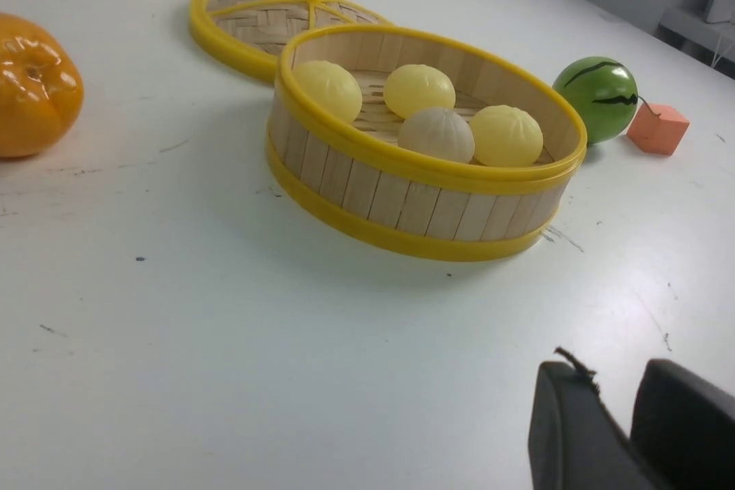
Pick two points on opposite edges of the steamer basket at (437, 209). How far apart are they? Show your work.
Real span ≈ 19.6 cm
Edge pixels: (273, 103), (565, 186)
Apparent span = √((565 - 273)² + (186 - 103)²) = 304 px
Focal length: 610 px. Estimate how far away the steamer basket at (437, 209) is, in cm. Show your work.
Distance = focal length · real span / apparent span = 610 · 19.6 / 304 = 39.3 cm
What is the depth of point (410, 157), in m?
0.350
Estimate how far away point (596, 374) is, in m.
0.342
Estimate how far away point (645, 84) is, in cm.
77.6
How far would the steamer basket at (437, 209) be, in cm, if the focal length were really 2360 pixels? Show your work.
Distance = focal length · real span / apparent span = 2360 · 19.6 / 304 = 152.2 cm
